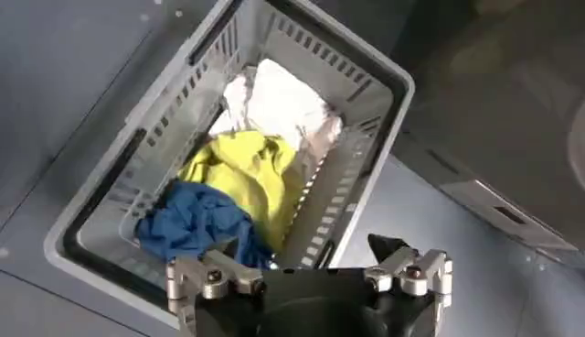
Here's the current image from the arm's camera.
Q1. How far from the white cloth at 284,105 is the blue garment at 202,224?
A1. Estimated: 253 millimeters.

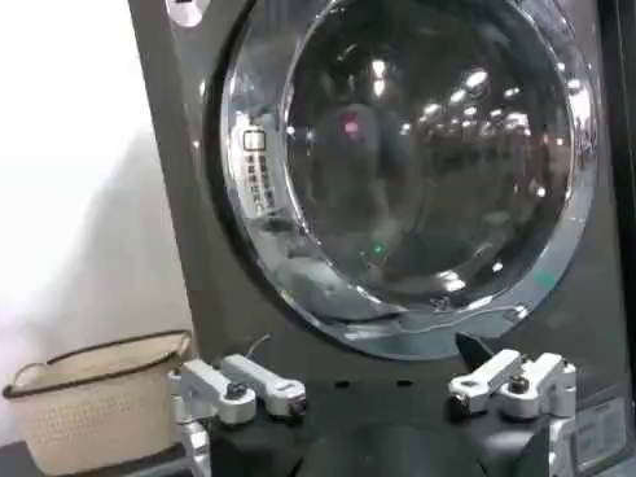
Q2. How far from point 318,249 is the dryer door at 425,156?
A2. Estimated: 240 millimeters.

